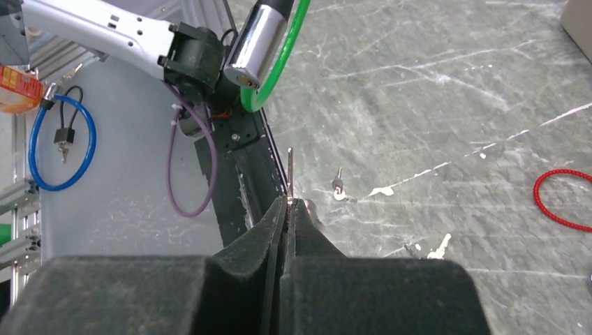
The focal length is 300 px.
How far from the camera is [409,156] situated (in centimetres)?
41.2

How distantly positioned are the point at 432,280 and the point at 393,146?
0.41 metres

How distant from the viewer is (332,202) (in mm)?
430

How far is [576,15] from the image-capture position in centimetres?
36.0

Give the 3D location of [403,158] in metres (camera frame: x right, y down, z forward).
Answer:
(0.139, -0.011, 0.414)

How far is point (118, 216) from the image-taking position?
21.19 inches

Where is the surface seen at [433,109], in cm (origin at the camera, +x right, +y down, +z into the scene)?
(18.3, -7.8, 41.7)

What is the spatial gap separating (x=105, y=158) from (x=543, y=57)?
0.73 metres

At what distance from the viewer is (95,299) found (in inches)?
1.20

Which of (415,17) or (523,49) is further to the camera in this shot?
(415,17)

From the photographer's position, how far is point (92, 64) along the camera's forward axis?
66.5cm

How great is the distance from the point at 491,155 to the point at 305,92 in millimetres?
278

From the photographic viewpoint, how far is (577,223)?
1.106ft

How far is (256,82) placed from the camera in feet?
0.52

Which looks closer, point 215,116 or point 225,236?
point 225,236

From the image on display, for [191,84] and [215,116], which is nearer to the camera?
[191,84]

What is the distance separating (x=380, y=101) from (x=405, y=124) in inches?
2.02

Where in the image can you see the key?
(290, 171)
